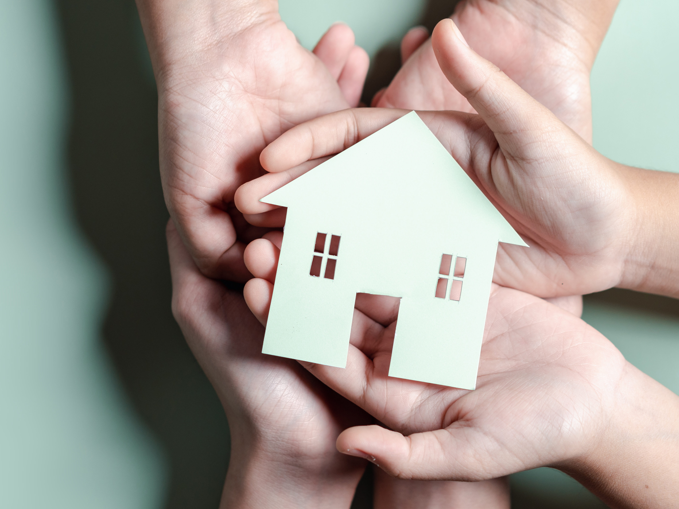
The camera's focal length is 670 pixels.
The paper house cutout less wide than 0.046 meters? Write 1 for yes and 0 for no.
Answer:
0
